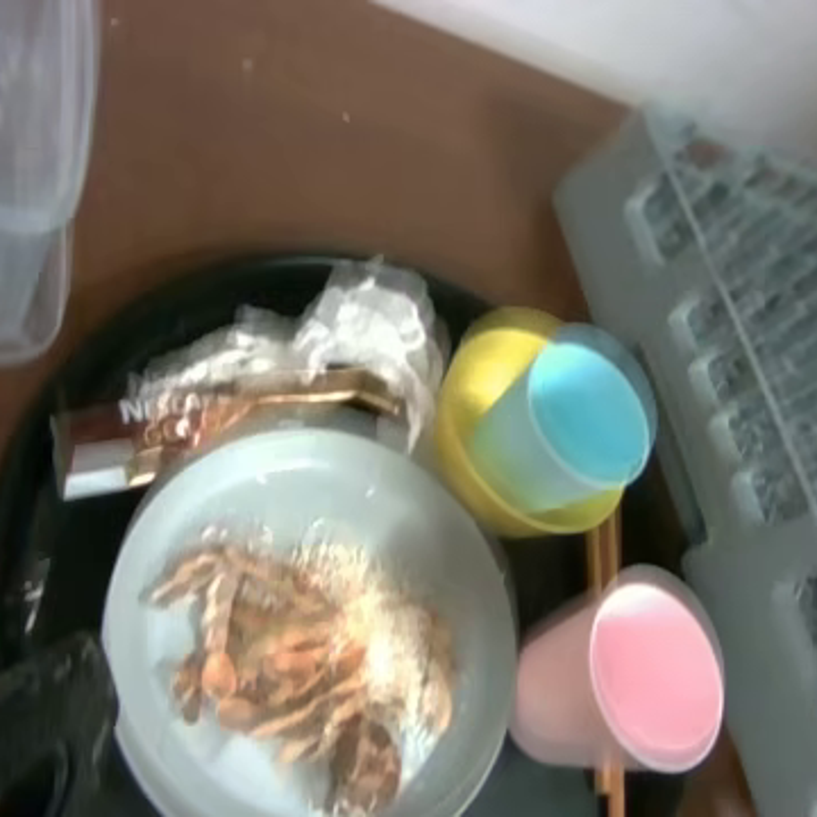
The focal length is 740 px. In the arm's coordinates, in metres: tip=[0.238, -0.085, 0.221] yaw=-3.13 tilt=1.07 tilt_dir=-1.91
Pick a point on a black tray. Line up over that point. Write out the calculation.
Black tray: at (48, 536)
Going straight down, the gripper lands at: (137, 763)
Gap right in the picture ≈ -0.047 m
Gap up in the picture ≈ 0.080 m
Picture right, in the arm's axes = (cos(yaw), sin(yaw)) = (cos(-3.13), sin(-3.13)) = (-1.000, -0.012)
Picture up, in the arm's axes = (-sin(yaw), cos(yaw)) = (0.012, -1.000)
Move = gap right * picture right + gap up * picture up = -0.047 * (-1.000, -0.012) + 0.080 * (0.012, -1.000) = (0.048, -0.079) m
Target = tip + move = (0.238, -0.085) + (0.048, -0.079) = (0.286, -0.164) m
Distance to move = sqrt(0.048^2 + (-0.079)^2) = 0.092 m
Lined up before moving (within 0.02 m)? 0.092 >= 0.02, so no
